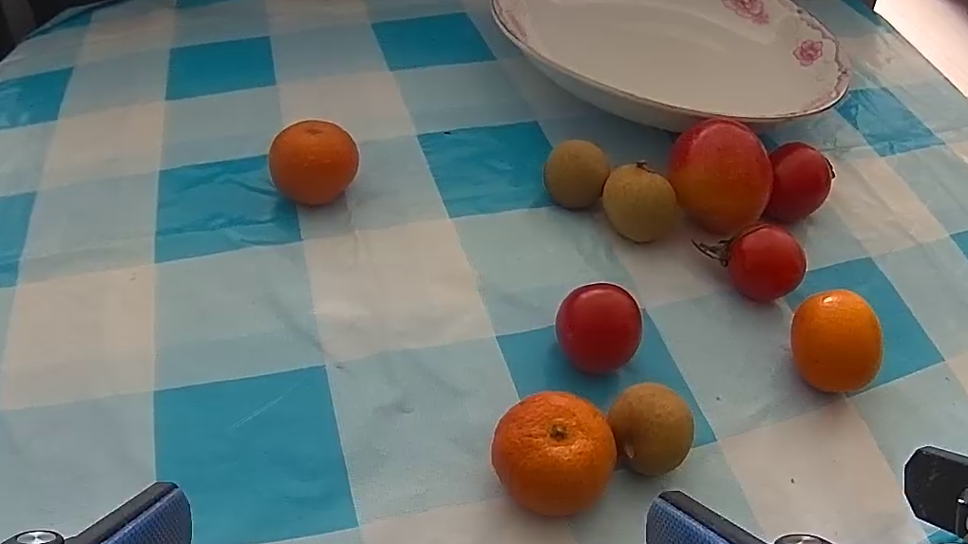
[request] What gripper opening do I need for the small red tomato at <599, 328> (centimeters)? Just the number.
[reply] 2.8
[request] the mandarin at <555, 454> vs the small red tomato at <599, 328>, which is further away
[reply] small red tomato
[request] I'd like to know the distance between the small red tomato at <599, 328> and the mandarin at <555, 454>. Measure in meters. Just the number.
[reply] 0.050
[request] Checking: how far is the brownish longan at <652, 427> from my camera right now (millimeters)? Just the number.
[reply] 190
